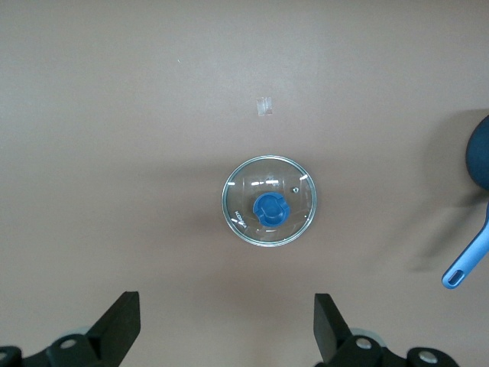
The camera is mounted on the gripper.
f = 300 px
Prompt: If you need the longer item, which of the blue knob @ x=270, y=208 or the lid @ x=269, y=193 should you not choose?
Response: The blue knob

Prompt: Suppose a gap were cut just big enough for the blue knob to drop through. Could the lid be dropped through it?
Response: No

